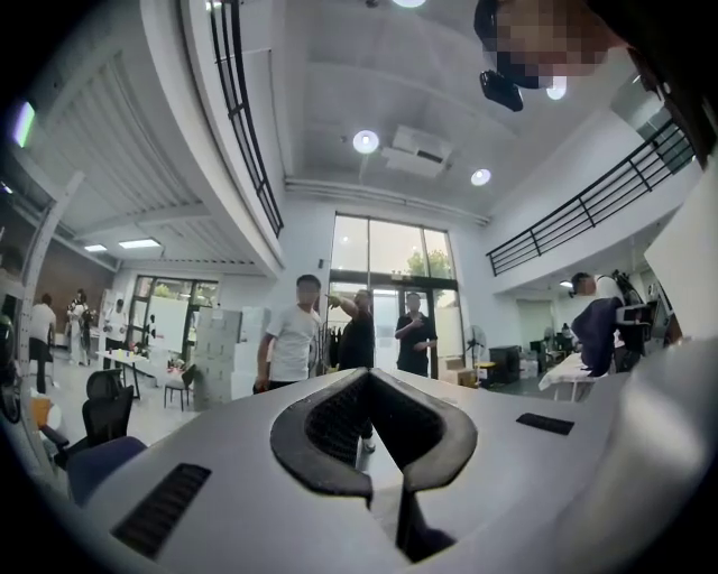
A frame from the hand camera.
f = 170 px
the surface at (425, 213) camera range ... 459 cm
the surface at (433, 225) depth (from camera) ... 479 cm
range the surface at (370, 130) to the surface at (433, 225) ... 314 cm
